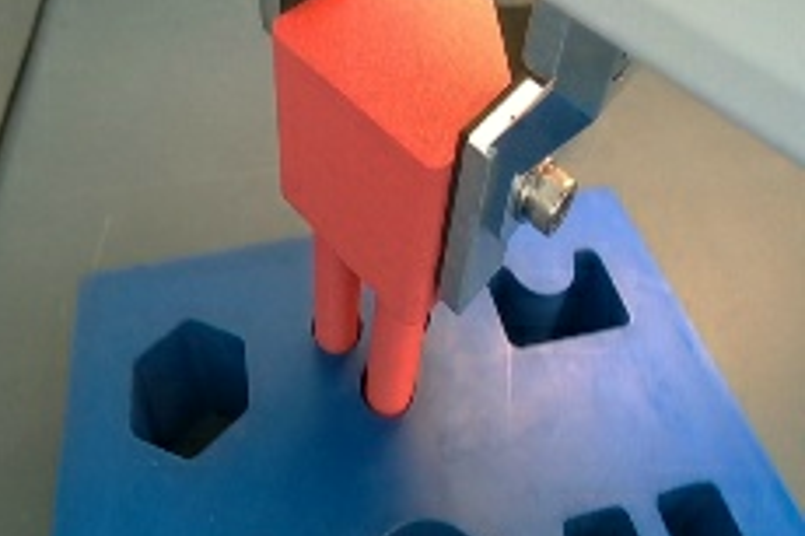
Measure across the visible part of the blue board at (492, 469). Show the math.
Real size ≈ 23.0 cm
Opposite edges: (64, 469), (768, 469)
Size in the image = 768 - 64 = 704 px
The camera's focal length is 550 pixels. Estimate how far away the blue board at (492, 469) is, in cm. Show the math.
Depth = focal length × real size / size in the image = 550 × 23.0 / 704 = 18.0 cm
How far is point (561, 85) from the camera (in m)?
0.10
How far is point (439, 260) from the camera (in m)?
0.13
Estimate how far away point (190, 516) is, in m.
0.17
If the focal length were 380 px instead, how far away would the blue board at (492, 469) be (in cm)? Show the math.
Depth = focal length × real size / size in the image = 380 × 23.0 / 704 = 12.4 cm
